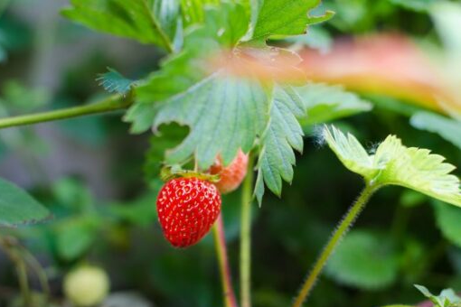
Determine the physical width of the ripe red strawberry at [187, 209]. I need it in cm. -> About 2 centimeters across.
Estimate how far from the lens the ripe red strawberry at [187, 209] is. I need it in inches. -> 13 inches.
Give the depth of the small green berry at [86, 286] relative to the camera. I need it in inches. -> 18 inches or so.
